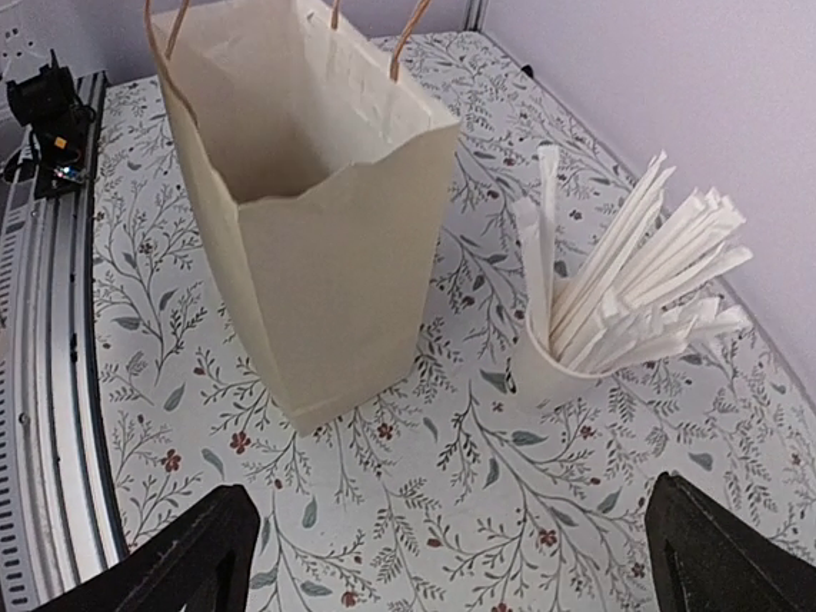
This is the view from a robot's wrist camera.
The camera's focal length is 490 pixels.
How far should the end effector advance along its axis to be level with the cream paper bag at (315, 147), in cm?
31.2
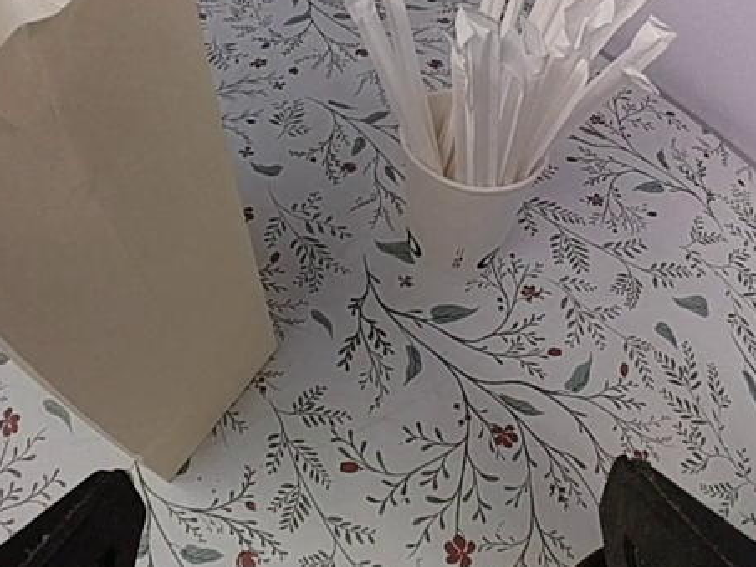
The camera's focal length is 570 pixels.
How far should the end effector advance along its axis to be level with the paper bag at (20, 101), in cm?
6.3
